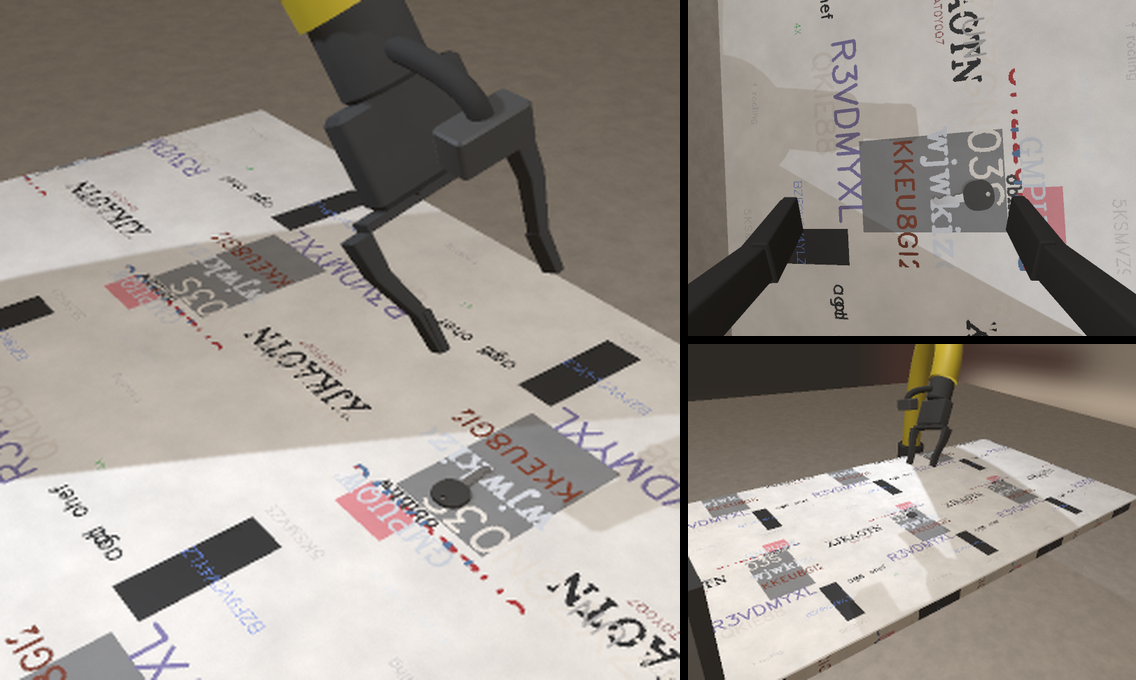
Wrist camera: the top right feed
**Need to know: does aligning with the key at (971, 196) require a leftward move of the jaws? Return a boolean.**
False

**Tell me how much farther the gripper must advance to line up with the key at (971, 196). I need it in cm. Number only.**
11.2

